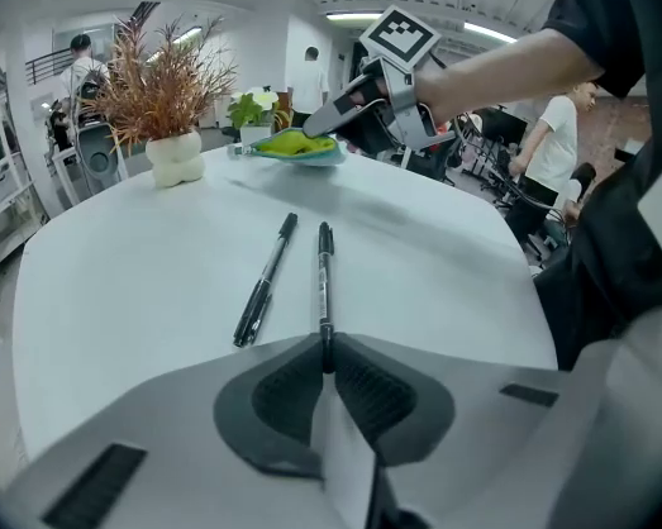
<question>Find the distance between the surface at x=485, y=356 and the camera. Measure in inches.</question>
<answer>5.0 inches.</answer>
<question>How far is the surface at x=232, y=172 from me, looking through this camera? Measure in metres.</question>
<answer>Estimated at 0.297 metres.</answer>
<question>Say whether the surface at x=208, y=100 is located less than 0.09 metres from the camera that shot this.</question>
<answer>no</answer>
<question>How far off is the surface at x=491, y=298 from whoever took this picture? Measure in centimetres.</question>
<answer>The surface at x=491, y=298 sits about 17.2 centimetres away.</answer>
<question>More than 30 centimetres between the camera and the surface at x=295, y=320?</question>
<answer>no</answer>
